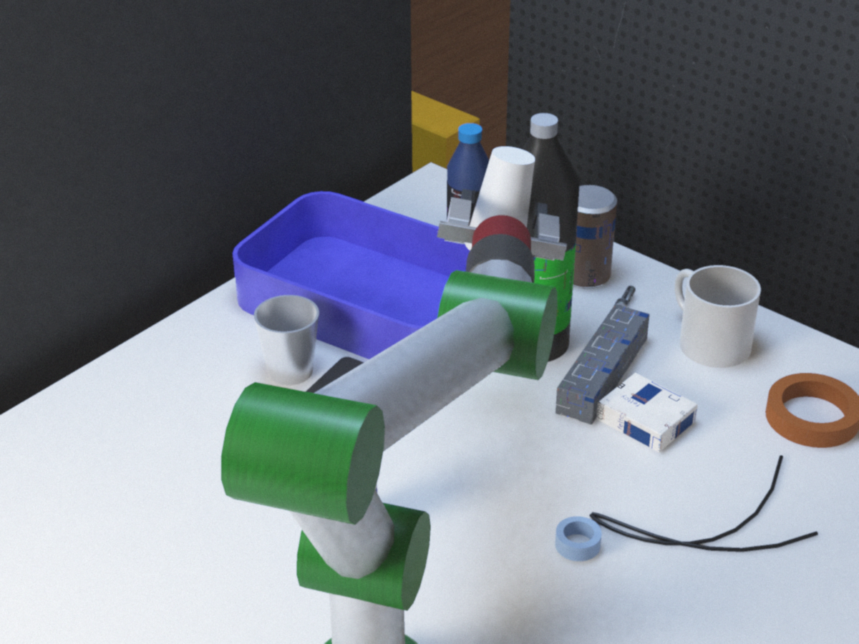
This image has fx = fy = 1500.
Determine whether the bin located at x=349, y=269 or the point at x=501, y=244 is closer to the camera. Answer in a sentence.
The nearer to the camera, of the bin located at x=349, y=269 and the point at x=501, y=244, is the point at x=501, y=244.
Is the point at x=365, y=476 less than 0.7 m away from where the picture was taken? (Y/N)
N
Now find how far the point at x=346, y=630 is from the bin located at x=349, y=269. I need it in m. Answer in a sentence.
The bin located at x=349, y=269 and the point at x=346, y=630 are 0.74 m apart.
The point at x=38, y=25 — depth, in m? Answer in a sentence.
The point at x=38, y=25 sits 1.63 m from the camera.
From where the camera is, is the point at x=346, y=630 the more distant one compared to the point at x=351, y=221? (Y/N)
N
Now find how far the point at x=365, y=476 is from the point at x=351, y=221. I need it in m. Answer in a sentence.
Between the point at x=351, y=221 and the point at x=365, y=476, the distance is 0.97 m.
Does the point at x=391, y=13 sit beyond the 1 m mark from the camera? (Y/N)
Y
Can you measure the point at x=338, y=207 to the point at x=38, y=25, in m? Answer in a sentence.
The direct distance between the point at x=338, y=207 and the point at x=38, y=25 works out to 0.52 m.
